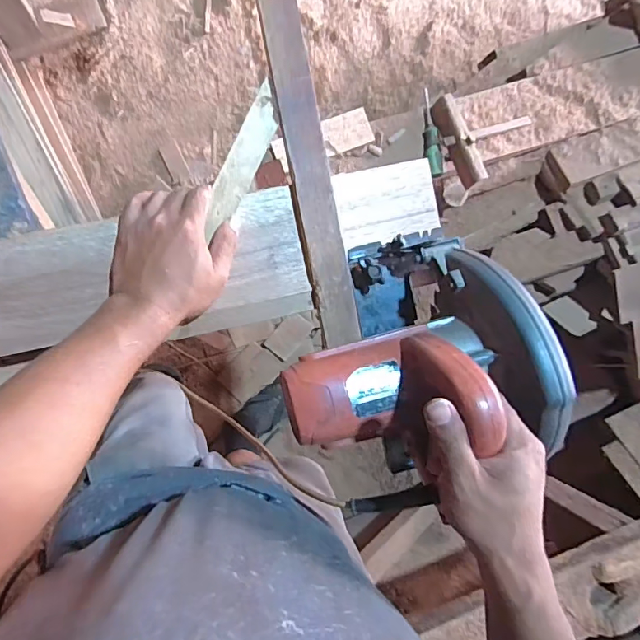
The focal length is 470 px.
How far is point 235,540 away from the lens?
0.31 meters

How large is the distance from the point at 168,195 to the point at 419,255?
0.845 feet

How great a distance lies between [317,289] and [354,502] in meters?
0.21

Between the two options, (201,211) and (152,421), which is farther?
(152,421)

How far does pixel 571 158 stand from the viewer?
3.975ft

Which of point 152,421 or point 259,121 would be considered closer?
point 259,121

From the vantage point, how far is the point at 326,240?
1.627 ft

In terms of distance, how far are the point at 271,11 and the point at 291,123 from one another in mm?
106

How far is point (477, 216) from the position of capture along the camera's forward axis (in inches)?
51.28

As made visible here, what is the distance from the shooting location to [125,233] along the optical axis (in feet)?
1.45

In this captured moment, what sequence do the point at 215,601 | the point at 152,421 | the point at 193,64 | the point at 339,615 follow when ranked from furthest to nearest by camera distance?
the point at 193,64 → the point at 152,421 → the point at 339,615 → the point at 215,601

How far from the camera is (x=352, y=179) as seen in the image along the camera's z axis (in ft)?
1.75

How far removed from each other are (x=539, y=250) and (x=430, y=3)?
75.6 centimetres

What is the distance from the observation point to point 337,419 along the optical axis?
1.355 feet

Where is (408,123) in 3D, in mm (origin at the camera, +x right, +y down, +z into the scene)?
(190, -436, 1109)

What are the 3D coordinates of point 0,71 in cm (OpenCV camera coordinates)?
(-71.2, -55.2, 98.8)

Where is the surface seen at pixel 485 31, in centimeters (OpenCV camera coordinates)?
(45.2, -80.7, 143.9)

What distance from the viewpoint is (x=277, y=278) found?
50.1 centimetres

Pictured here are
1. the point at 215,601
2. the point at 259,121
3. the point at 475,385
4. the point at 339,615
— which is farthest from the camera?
the point at 259,121

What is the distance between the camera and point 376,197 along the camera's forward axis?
1.729ft

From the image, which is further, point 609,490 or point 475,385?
point 609,490

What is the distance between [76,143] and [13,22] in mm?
278

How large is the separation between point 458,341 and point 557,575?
1.891ft
